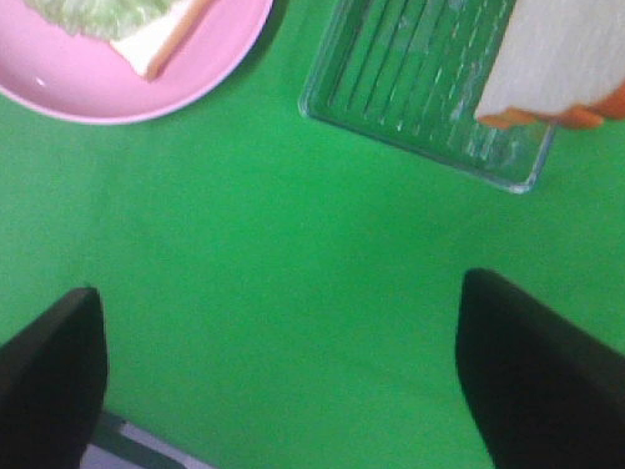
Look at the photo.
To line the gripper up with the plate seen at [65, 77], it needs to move 5 inches to the left.
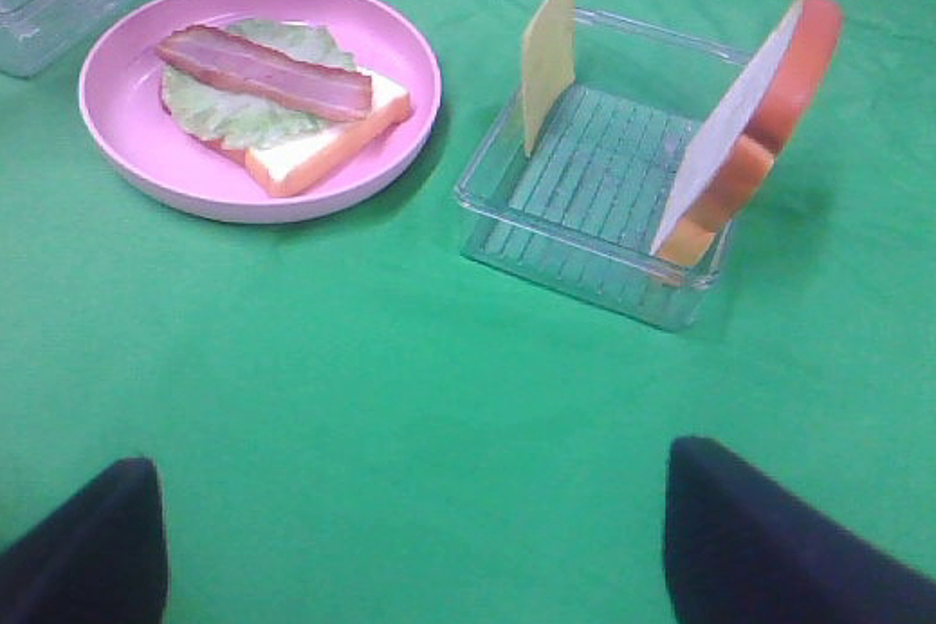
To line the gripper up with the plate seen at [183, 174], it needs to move 4 inches to the left.
